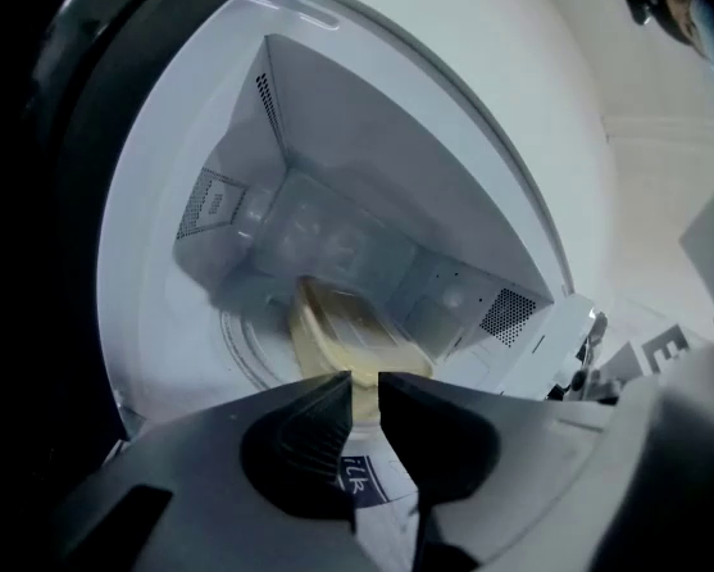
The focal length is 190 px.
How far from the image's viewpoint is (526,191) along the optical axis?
8.2 centimetres

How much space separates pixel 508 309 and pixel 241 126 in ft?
0.92

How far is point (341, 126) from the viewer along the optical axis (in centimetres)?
9.2

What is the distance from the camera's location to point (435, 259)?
32.2 centimetres

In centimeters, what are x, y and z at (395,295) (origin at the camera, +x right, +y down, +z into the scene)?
(7.8, 2.0, 38.6)

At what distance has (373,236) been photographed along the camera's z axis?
1.141 feet

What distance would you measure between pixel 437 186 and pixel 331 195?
0.783ft

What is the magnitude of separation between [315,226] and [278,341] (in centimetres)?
21.2

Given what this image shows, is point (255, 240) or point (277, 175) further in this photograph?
point (255, 240)

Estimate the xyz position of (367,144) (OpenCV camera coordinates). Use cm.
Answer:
(0.6, -8.6, 10.1)

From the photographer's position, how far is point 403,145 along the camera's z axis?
0.268 feet

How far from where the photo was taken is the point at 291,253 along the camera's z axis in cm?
32.3

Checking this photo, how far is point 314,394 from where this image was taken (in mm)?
72

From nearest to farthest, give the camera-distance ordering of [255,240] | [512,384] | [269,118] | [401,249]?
[269,118]
[512,384]
[255,240]
[401,249]

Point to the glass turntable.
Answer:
(244, 339)

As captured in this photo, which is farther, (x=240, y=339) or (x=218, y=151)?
(x=240, y=339)

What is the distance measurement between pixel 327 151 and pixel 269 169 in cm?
9.7

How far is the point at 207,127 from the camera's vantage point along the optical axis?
4.7cm

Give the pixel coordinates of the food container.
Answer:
(340,330)
